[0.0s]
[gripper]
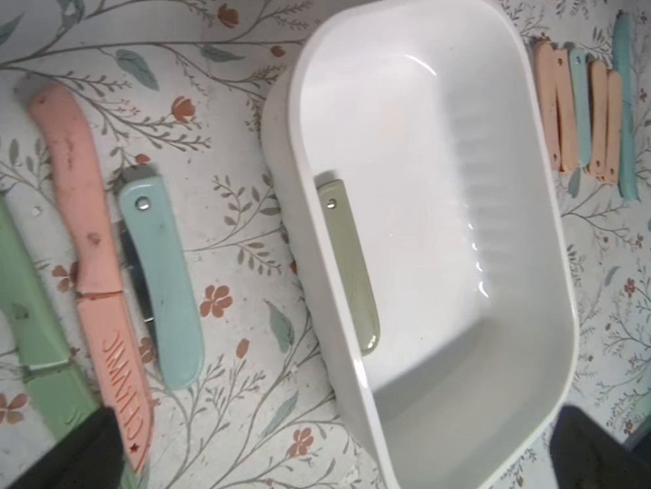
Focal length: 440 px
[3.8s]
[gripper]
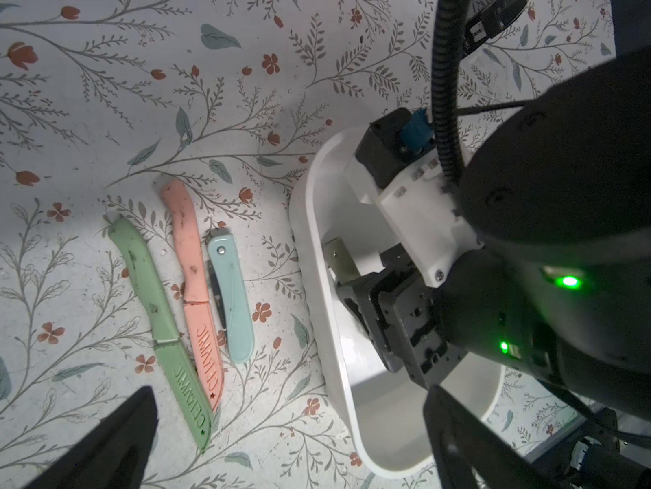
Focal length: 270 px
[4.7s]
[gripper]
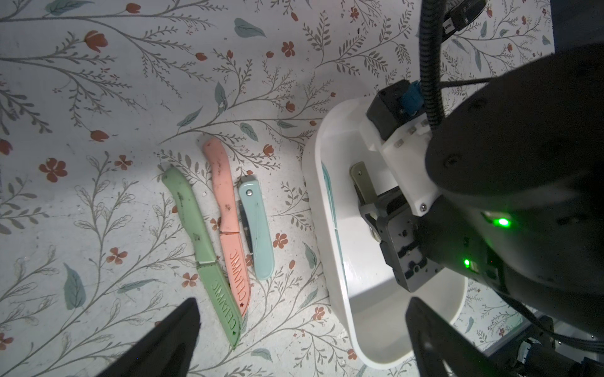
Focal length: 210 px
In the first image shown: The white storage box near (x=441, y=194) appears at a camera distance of 30.4 centimetres.
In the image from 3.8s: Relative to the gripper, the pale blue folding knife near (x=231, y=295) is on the left.
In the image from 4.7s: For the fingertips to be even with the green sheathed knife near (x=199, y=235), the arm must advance 9.3 centimetres.
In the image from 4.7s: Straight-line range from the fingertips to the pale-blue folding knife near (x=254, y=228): 12.8 centimetres.
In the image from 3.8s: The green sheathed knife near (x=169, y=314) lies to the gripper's left.
